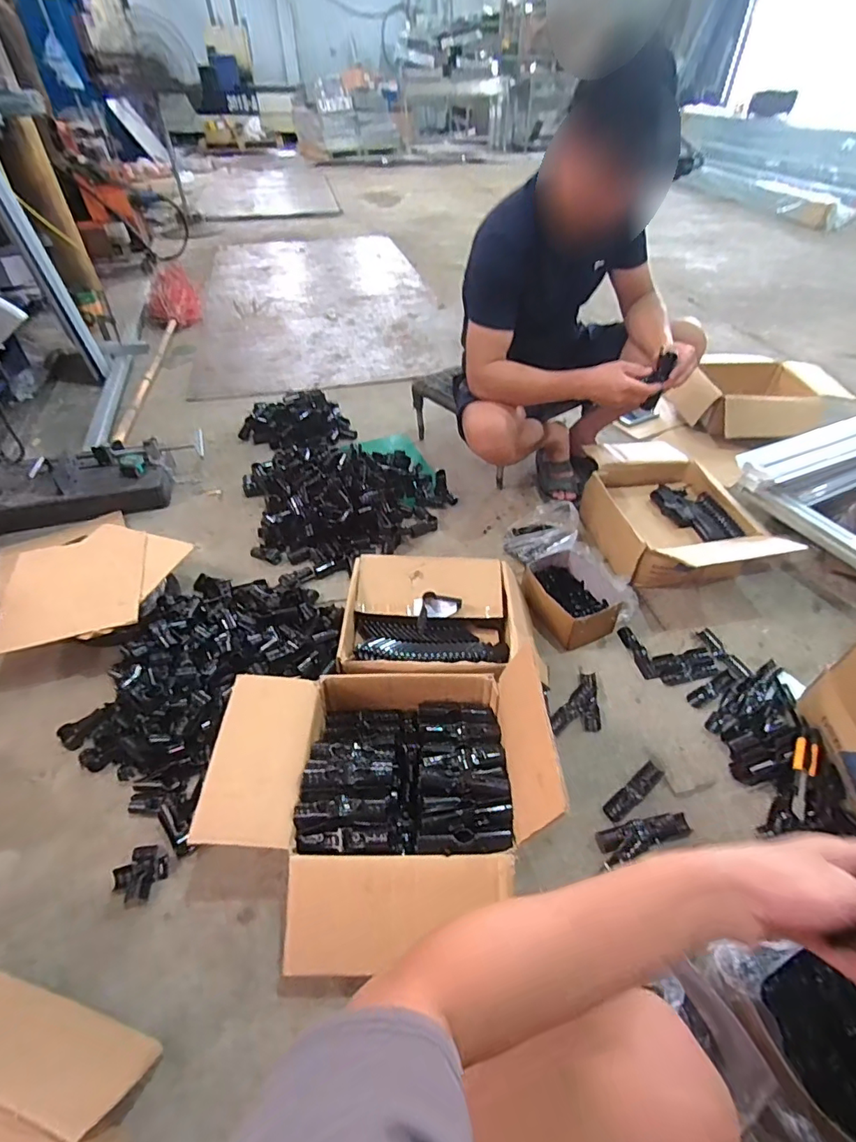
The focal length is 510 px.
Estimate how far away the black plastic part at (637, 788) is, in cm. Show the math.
Edge pixels: (607, 819), (659, 768)
Actual span ≈ 12.5 cm
Span in the image = √((659 − 607)² + (819 − 768)²) = 73 px
Distance from the camera = focal length × actual span ÷ span in the image = 510 × 12.5 ÷ 73 = 87.3 cm
